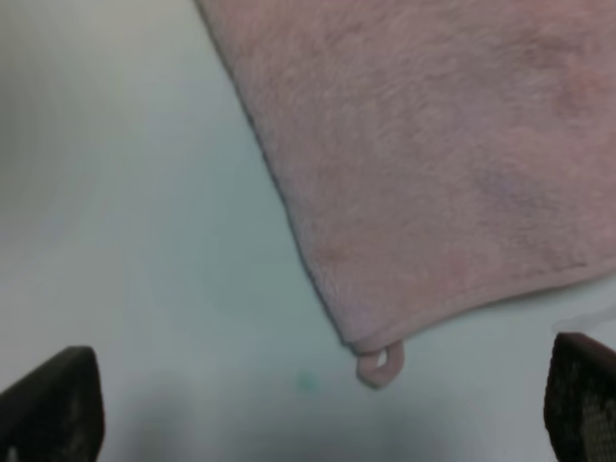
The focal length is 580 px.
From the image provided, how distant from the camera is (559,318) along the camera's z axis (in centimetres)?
24.1

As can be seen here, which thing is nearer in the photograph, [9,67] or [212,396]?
[9,67]

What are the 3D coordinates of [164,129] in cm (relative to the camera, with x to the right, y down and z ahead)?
(-5.2, -3.6, 20.9)

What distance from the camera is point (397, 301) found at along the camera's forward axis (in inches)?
8.43

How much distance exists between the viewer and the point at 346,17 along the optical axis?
0.672 feet

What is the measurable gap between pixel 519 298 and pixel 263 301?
0.338 ft

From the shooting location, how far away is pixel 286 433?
240mm

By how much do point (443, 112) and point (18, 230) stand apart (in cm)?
15.8

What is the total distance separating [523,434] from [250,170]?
161 millimetres

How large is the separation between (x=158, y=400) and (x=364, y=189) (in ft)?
0.377

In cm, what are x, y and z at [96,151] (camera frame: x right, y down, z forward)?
(-7.5, -2.8, 20.8)

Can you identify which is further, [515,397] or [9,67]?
[515,397]

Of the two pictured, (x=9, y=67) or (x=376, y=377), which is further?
(x=376, y=377)

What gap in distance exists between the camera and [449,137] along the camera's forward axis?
21.6cm

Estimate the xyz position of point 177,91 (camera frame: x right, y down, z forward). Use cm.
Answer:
(-4.6, -4.9, 20.7)

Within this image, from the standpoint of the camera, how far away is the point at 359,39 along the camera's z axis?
0.207 metres

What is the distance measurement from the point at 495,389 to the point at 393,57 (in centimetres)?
14.1

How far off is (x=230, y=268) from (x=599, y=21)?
0.155 metres

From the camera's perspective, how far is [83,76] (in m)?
0.202

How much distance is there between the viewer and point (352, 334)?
21.8cm

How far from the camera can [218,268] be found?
221 mm
